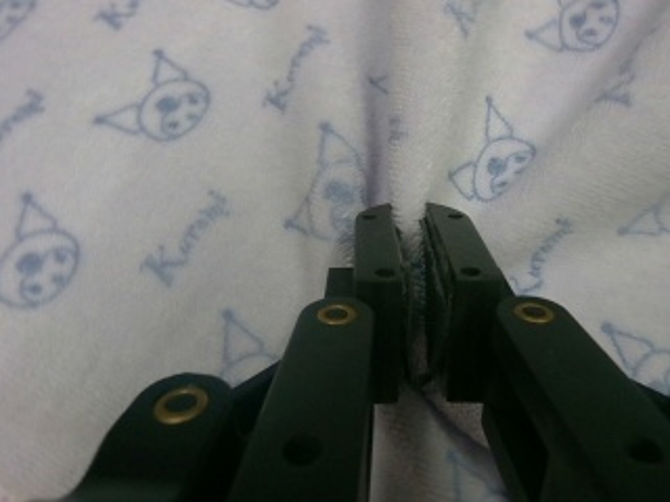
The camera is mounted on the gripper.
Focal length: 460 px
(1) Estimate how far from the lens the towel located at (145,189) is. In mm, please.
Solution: ~107 millimeters
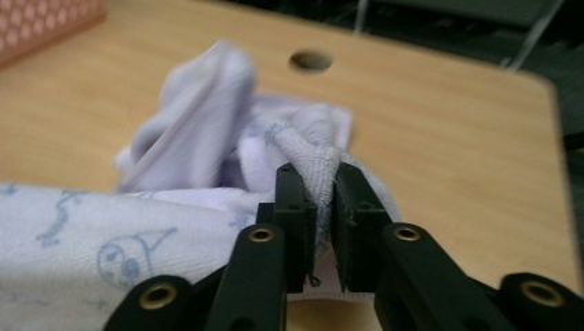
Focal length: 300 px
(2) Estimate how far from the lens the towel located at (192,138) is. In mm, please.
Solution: ~172 millimeters
